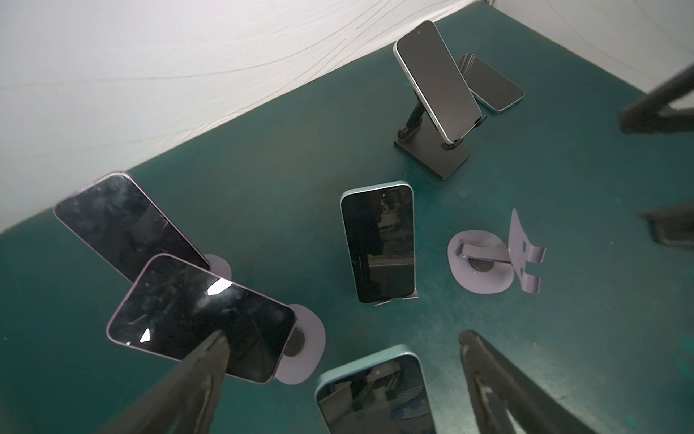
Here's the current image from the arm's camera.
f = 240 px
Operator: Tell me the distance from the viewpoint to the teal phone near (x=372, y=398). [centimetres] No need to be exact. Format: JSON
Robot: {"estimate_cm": 16}
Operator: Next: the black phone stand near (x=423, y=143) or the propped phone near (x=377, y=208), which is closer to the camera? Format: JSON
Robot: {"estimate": "propped phone"}
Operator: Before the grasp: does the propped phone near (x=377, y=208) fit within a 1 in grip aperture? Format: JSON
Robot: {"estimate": false}
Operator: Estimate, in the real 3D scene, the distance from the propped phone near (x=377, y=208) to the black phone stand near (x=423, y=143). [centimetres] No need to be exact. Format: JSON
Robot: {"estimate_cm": 24}
